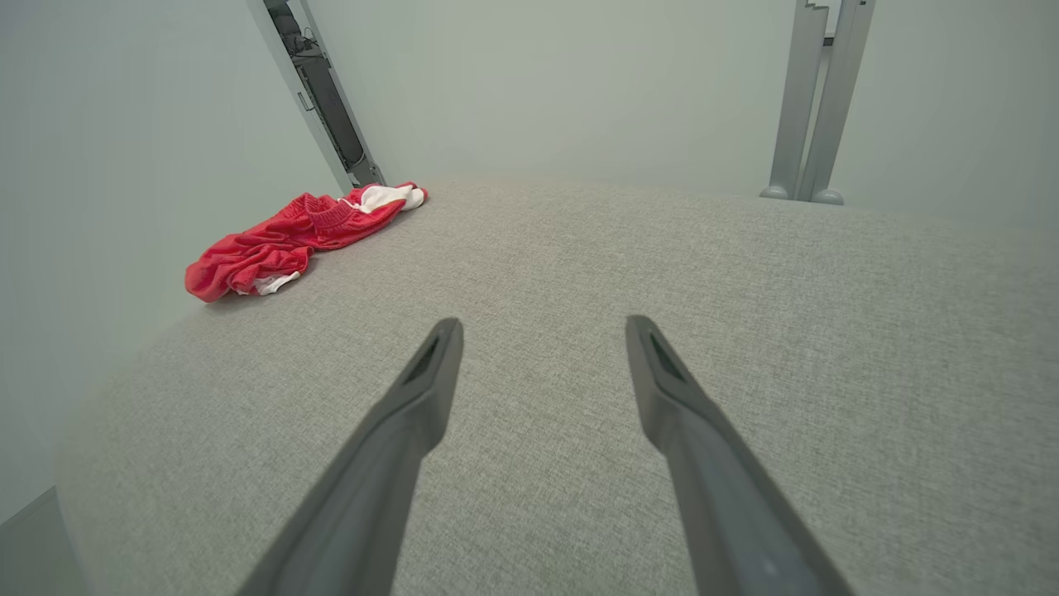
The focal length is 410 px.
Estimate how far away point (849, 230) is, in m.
0.285
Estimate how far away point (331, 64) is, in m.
0.990
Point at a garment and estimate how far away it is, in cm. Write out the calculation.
Location: (259, 257)
Edge pixels: (194, 294), (391, 187)
Size in pixels = sqrt((391 - 194)^2 + (294 - 187)^2) = 224 px
Actual size: about 21.0 cm
Distance from the camera = focal length * actual size / size in pixels = 410 * 21.0 / 224 = 38.4 cm
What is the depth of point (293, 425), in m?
0.251
